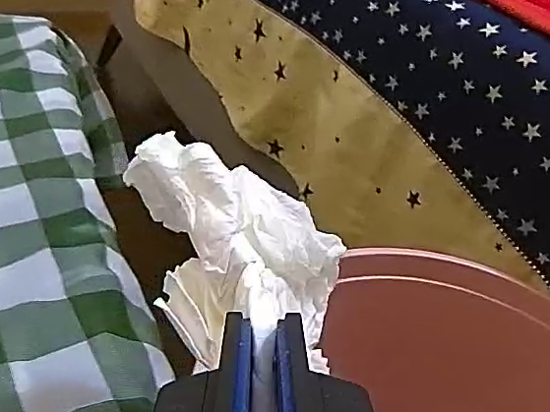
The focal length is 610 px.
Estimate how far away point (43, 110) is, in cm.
37.2
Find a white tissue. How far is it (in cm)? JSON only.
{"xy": [262, 264], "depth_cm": 14.2}
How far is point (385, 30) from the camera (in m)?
0.45
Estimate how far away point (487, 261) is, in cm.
37.1
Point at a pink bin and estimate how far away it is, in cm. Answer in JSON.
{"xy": [474, 365], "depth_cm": 34.6}
